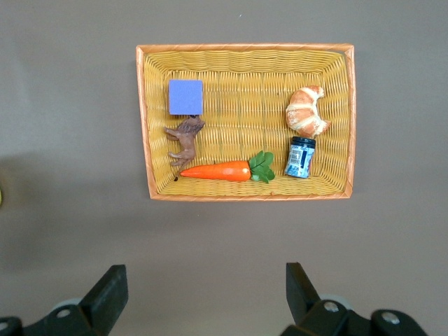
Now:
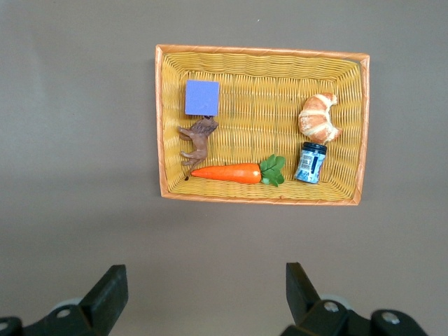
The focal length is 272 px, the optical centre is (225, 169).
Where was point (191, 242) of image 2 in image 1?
[184, 243]
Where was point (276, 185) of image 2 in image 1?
[267, 182]
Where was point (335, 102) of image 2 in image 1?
[322, 95]
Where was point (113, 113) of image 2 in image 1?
[98, 117]
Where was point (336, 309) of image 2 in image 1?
on the gripper
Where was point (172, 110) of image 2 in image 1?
[157, 111]
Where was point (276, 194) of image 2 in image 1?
[267, 191]
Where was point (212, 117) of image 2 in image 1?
[198, 116]
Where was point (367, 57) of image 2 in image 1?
[352, 47]
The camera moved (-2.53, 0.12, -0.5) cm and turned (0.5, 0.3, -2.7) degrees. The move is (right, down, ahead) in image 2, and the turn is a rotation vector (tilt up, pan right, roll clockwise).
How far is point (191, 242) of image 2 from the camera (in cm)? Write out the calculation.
Match in image 1: (184, 243)
Lens distortion: small
With the camera's turn undone = (184, 243) rotated by (-0.5, -0.3, 2.7) degrees = (179, 244)
Disparity in x = 179 − 191 = -12 px
Pixels from centre = 179 − 225 = -46 px
Depth = (focal length × move right − pixels from centre × move ahead) ÷ disparity = (272 × (-2.53) − (-46) × (-0.5)) ÷ (-12) = (-688.16 − 23) ÷ (-12) = -711.16 ÷ (-12) = 59.3 cm
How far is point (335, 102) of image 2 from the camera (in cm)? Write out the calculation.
Match in image 1: (322, 95)
Lens distortion: small
With the camera's turn undone = (322, 95) rotated by (-0.5, -0.3, 2.7) degrees = (323, 102)
Disparity in x = 323 − 335 = -12 px
Pixels from centre = 323 − 225 = 98 px
Depth = (focal length × move right − pixels from centre × move ahead) ÷ disparity = (272 × (-2.53) − 98 × (-0.5)) ÷ (-12) = (-688.16 − (-49)) ÷ (-12) = -639.16 ÷ (-12) = 53.3 cm
